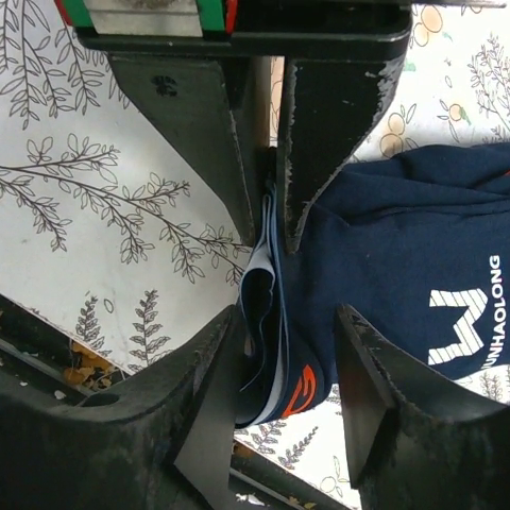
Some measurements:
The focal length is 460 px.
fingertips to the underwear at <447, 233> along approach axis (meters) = 0.047
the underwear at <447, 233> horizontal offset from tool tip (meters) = right: 0.065
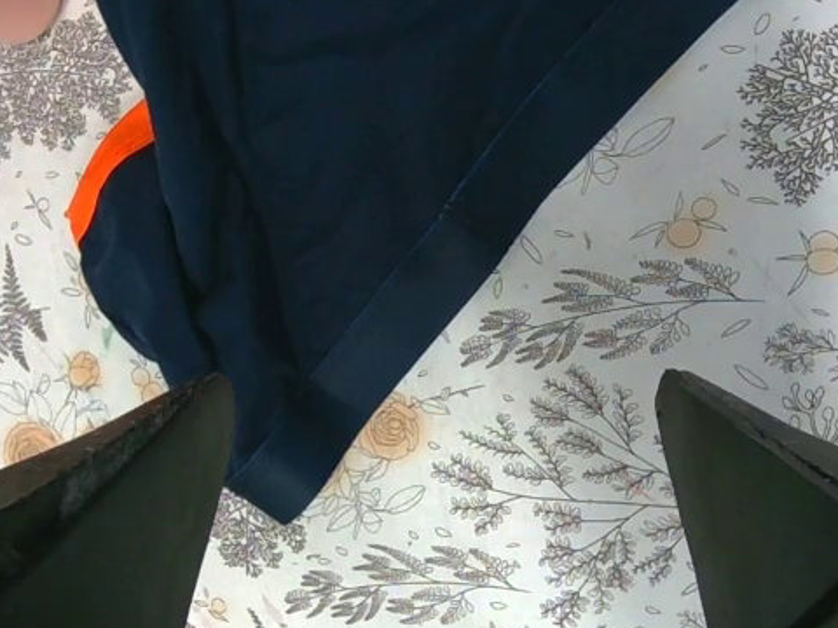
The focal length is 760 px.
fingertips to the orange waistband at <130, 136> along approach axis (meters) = 0.173
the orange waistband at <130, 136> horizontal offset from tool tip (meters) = left: 0.134
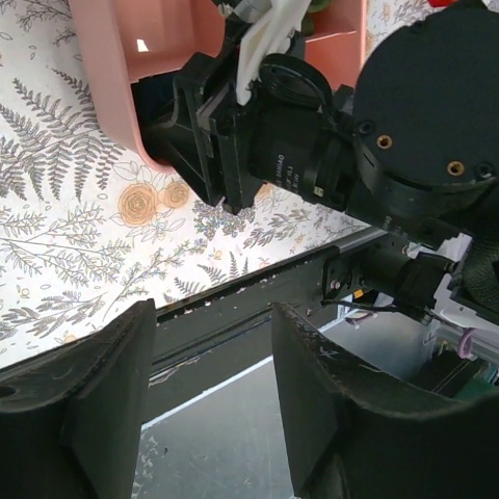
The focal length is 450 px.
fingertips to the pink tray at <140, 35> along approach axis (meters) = 0.278
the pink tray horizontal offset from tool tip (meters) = left: 0.060
